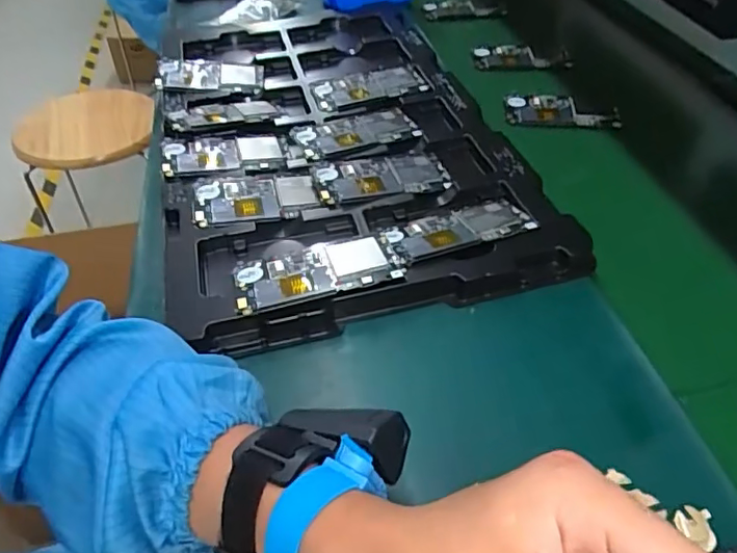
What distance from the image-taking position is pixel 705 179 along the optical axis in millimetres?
711

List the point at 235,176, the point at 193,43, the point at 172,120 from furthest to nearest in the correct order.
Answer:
the point at 193,43 > the point at 172,120 > the point at 235,176

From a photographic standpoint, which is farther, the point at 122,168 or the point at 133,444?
the point at 122,168

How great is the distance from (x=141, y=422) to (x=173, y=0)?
0.821 m

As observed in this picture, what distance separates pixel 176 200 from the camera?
0.517 meters

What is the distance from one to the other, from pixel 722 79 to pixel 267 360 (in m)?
0.624

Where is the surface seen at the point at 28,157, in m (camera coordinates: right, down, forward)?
(-0.642, -0.225, 1.089)

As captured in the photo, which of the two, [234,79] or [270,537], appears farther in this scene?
[234,79]

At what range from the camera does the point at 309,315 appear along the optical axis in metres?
0.419

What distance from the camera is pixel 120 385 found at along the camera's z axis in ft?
1.028

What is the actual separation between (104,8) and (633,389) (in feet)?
7.336

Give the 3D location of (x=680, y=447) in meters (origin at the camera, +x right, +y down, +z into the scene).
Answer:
(0.183, 0.100, 0.347)

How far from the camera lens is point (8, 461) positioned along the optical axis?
311 millimetres

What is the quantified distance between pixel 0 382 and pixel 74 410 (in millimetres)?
40

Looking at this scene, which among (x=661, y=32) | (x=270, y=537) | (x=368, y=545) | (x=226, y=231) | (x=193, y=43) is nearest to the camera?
(x=368, y=545)

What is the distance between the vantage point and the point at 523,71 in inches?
29.03

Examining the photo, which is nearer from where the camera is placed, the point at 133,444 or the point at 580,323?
the point at 133,444

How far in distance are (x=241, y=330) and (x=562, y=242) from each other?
255 mm

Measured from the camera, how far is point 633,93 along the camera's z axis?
0.733 m

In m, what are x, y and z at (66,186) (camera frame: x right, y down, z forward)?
(-0.868, -0.259, 1.658)

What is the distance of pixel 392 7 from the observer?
80.3cm

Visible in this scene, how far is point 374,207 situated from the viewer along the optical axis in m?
0.511

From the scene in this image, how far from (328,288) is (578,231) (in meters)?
0.206
